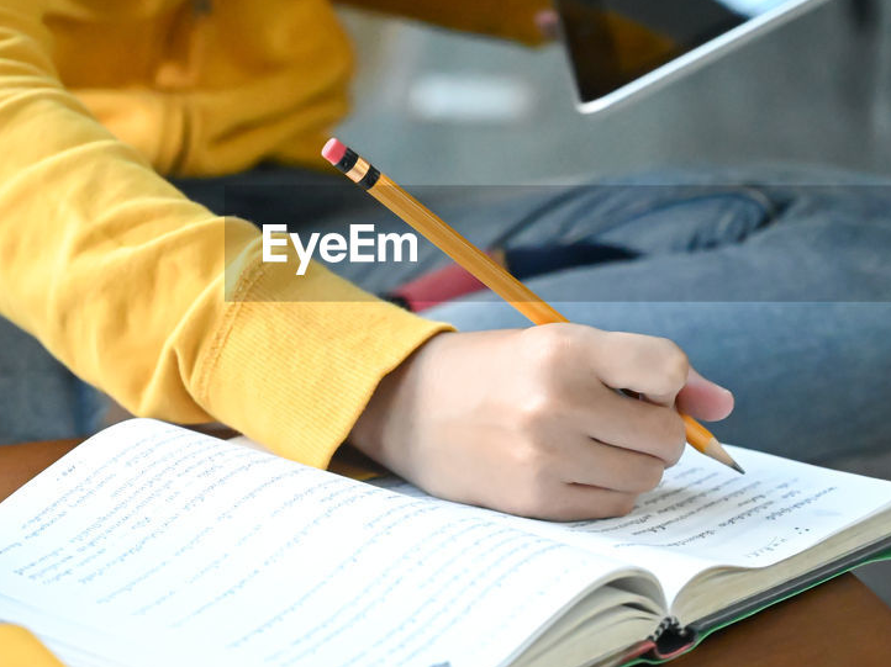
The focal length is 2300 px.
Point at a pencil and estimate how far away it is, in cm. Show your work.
Position in the image: (479, 264)
Opposite edges: (327, 144), (742, 472)
Apparent size = sqrt((742 - 327)^2 + (472 - 144)^2) = 529 px
Actual size ≈ 16.1 cm
Depth = focal length * actual size / apparent size = 2300 * 16.1 / 529 = 70.0 cm
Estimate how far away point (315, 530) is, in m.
0.644
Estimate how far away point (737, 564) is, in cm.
63.9
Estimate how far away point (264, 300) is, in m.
0.726
